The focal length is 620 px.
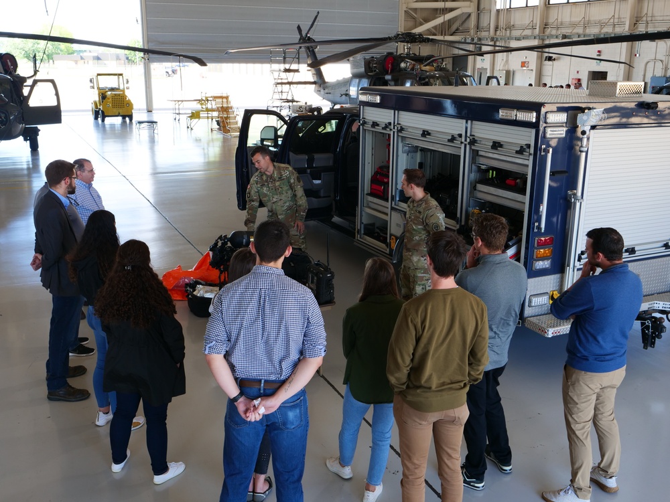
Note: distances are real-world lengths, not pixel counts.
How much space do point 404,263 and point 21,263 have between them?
519cm

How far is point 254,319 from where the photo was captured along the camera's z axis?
2.69 m

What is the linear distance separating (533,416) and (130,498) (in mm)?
2803

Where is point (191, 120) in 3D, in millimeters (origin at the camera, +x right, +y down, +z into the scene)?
(-5594, -5123, 24422)

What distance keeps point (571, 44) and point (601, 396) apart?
245cm

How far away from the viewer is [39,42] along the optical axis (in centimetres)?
3297

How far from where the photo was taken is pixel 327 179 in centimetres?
837

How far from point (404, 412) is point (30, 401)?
3.09m

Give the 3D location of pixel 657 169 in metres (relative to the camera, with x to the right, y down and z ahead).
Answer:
(2.70, -0.68, 5.23)

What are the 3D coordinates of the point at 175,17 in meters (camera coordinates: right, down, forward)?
(-6.43, -9.40, 25.14)

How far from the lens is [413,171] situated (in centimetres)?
525

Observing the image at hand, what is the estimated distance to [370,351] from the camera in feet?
10.6

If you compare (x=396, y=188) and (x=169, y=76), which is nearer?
(x=396, y=188)

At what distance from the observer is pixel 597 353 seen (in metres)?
3.37

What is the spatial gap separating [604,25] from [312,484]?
861 inches

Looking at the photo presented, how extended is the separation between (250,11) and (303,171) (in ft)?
65.6

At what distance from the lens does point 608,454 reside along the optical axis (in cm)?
366

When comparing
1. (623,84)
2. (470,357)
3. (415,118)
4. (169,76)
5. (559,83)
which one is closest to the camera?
(470,357)

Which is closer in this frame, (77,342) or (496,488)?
(496,488)

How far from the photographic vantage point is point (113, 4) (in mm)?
25828

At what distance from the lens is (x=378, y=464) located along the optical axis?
3469 millimetres

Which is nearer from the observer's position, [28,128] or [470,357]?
[470,357]

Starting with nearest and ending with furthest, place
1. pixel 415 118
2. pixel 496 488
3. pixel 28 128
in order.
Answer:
pixel 496 488
pixel 415 118
pixel 28 128
